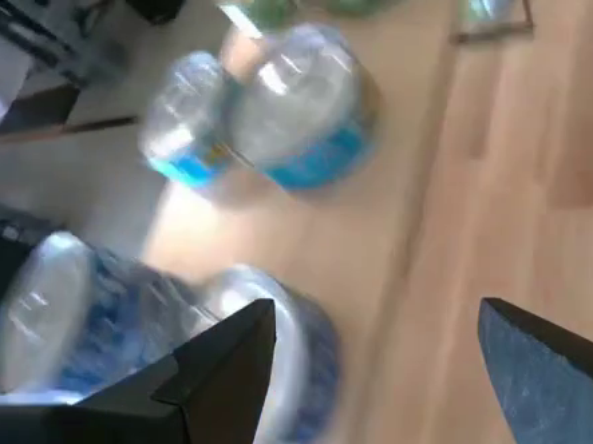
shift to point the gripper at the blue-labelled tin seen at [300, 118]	Left 3.2 cm and up 4.1 cm.
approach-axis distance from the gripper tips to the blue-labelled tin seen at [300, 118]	13.0 cm.
